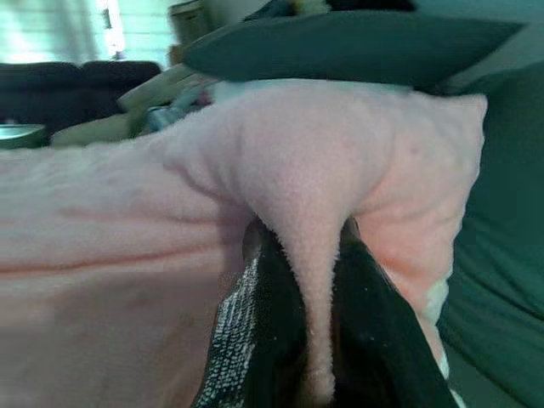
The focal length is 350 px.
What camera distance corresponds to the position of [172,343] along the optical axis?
0.10 metres

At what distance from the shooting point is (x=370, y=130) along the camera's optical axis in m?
0.09

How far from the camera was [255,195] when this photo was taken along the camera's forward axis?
0.251 feet

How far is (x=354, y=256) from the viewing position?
65 millimetres

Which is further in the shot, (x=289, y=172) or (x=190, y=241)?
(x=190, y=241)

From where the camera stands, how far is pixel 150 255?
11.3 centimetres

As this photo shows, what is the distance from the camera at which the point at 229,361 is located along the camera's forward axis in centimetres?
5.6

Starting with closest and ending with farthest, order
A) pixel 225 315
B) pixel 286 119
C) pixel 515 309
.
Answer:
pixel 225 315 → pixel 286 119 → pixel 515 309

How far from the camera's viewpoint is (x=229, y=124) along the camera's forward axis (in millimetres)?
95

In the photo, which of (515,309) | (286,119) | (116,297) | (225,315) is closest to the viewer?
(225,315)

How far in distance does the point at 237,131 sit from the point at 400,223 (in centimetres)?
5.9

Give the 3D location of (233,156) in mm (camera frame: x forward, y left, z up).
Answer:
(88, 10, 11)

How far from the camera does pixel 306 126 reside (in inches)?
3.13

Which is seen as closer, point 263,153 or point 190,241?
point 263,153

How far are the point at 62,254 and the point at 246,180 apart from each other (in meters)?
0.08

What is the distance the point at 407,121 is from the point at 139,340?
0.348ft

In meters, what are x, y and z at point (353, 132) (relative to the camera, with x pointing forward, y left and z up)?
(0.085, -0.020, 0.017)

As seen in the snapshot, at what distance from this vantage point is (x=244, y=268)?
6.7cm

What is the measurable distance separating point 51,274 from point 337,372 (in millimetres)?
103

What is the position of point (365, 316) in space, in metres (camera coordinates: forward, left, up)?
(0.058, -0.015, -0.020)

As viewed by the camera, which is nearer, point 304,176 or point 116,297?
point 304,176

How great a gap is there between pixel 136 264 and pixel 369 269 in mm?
80
